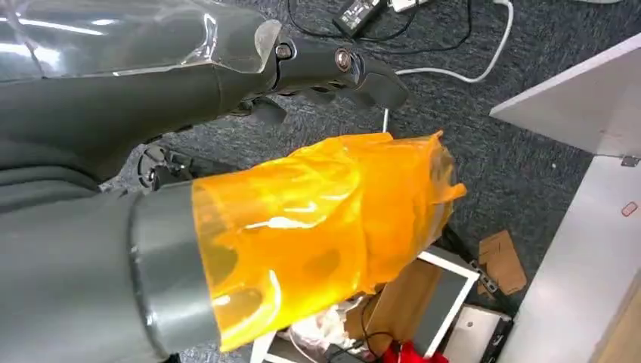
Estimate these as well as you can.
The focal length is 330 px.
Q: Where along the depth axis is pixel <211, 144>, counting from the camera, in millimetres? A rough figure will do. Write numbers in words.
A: Six hundred forty millimetres.
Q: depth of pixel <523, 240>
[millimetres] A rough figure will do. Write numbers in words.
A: Six hundred eighty-five millimetres.
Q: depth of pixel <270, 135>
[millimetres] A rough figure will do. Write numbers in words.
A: Six hundred forty-one millimetres.
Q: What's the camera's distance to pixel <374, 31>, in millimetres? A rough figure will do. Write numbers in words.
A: Six hundred twelve millimetres.
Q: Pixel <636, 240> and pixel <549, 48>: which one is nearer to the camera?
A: Pixel <636, 240>.
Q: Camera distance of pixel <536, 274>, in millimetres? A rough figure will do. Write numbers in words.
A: Six hundred ninety-eight millimetres.
